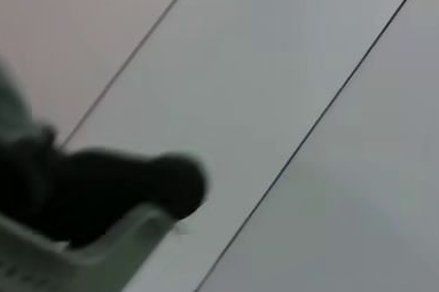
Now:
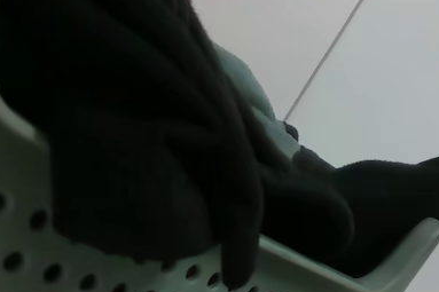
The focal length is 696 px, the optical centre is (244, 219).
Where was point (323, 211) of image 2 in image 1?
[7, 166]
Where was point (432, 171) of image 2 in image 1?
[151, 161]
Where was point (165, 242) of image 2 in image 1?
out of view
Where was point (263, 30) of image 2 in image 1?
[51, 46]
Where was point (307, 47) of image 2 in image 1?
[99, 68]
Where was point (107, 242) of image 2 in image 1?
out of view
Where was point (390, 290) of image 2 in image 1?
[106, 264]
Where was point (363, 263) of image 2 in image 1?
[84, 240]
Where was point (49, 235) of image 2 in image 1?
out of view
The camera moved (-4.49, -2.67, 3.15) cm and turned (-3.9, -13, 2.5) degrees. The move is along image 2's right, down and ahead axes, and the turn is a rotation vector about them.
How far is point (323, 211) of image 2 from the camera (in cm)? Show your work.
Same point in image 1: (7, 166)
Lens distortion: small
With the camera's turn undone = (7, 166) rotated by (3.9, 13, -2.5) degrees = (169, 128)
Disparity in x = 169 − 323 = -154 px
Pixels from centre = 169 − 244 = -75 px
Depth = (focal length × move right − pixels from centre × move ahead) / disparity = (696 × (-4.49) − (-75) × 3.15) / (-154) = (-3125.04 − (-236.25)) / (-154) = -2888.79 / (-154) = 18.8 cm
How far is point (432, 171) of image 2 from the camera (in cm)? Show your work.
Same point in image 1: (151, 161)
Lens distortion: small
With the camera's turn undone = (151, 161) rotated by (3.9, 13, -2.5) degrees = (306, 114)
Disparity in x = 306 − 432 = -126 px
Pixels from centre = 306 − 244 = 62 px
Depth = (focal length × move right − pixels from centre × move ahead) / disparity = (696 × (-4.49) − 62 × 3.15) / (-126) = (-3125.04 − 195.3) / (-126) = -3320.34 / (-126) = 26.4 cm
